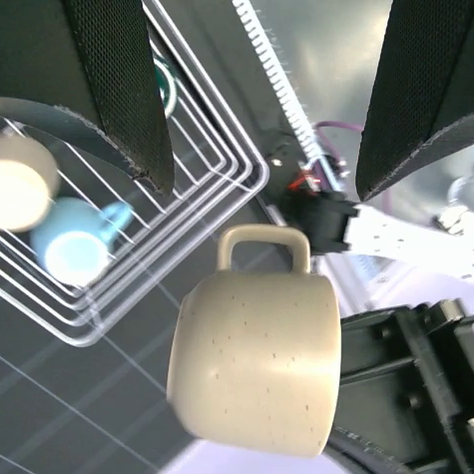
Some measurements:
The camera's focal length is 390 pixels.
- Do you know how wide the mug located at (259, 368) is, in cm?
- approximately 5.4 centimeters
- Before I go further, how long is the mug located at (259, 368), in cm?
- approximately 8.0 centimeters
